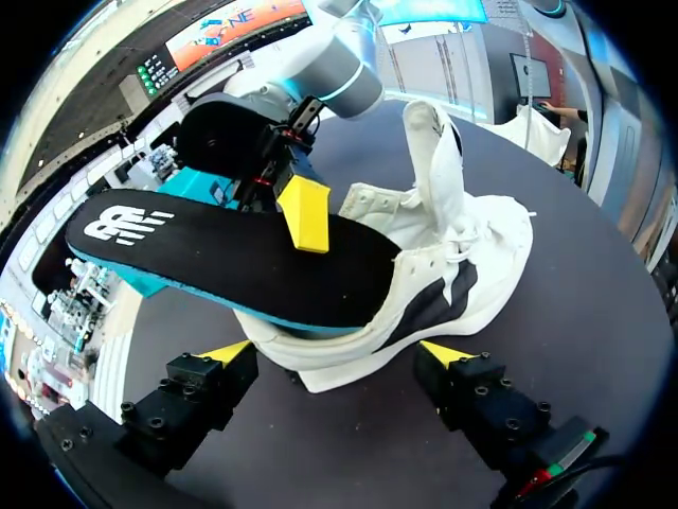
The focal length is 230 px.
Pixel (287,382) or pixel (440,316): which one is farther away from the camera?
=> Pixel (287,382).
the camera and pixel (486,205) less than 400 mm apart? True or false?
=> True.
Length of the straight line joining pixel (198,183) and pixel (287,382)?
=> 351 mm.
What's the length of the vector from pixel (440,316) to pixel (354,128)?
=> 636 mm.
